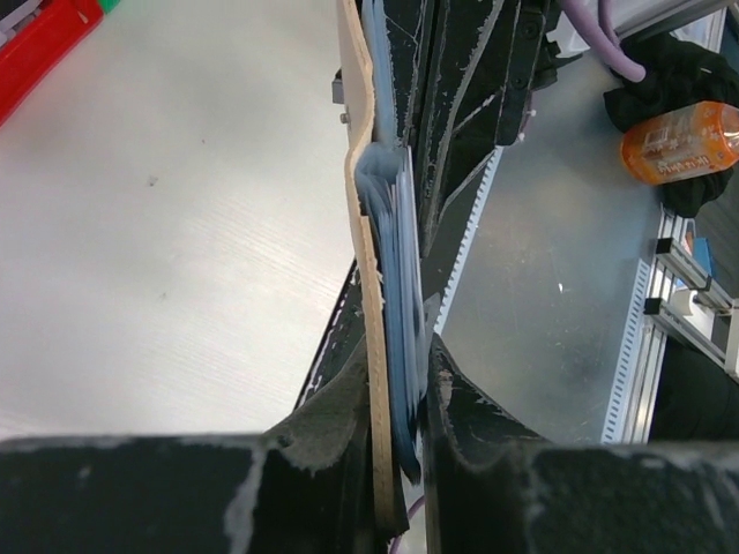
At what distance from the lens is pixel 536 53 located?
0.582 ft

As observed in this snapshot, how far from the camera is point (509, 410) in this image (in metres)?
0.60

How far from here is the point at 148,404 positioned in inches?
15.76

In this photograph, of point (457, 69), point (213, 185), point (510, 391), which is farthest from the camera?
point (510, 391)

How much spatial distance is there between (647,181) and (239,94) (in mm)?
651

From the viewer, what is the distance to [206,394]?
42.3cm

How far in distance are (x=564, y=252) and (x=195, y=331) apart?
49.1 cm

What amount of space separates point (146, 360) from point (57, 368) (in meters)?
0.06

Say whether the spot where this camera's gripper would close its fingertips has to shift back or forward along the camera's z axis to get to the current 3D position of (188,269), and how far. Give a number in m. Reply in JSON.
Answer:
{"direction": "forward", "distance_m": 0.274}

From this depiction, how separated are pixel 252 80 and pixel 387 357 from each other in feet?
1.40

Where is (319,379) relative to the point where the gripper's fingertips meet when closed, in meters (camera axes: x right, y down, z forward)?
(-0.056, 0.077, 0.328)

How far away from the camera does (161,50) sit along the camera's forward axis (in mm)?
422

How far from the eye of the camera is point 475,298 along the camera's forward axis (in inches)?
23.00

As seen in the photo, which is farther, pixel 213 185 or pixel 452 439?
pixel 213 185

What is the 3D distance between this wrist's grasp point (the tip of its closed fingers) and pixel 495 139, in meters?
0.09

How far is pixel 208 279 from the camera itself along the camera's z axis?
431 mm

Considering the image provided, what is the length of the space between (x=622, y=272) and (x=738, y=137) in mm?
242

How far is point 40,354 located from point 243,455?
40.3 centimetres

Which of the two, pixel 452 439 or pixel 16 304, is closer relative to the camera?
pixel 452 439

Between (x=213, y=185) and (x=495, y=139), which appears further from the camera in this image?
(x=213, y=185)

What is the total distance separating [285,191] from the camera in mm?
471

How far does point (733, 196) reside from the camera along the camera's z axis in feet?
9.46

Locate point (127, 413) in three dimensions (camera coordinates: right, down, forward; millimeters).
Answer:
(-183, 104, 393)

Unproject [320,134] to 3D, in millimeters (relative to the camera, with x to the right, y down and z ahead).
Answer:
(-47, -139, 493)

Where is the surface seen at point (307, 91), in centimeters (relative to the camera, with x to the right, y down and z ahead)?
(-5.9, -17.9, 48.9)

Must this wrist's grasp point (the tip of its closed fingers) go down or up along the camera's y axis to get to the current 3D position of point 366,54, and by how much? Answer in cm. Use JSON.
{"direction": "up", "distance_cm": 6.5}

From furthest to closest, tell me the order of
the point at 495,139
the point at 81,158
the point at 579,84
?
1. the point at 579,84
2. the point at 81,158
3. the point at 495,139
